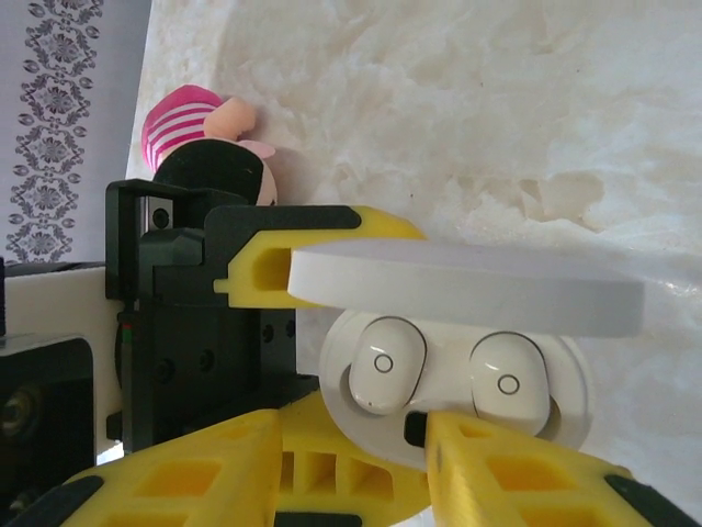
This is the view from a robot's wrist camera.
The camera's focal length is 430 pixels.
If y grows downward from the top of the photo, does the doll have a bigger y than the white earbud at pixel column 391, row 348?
No.

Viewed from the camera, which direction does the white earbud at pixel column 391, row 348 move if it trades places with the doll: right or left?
Left.

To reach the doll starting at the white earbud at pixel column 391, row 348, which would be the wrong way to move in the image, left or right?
Right.

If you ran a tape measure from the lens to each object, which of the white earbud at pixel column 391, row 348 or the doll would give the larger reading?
The doll.

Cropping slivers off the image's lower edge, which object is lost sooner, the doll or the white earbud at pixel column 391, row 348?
The white earbud.

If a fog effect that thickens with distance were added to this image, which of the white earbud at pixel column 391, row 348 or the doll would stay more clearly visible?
The white earbud.

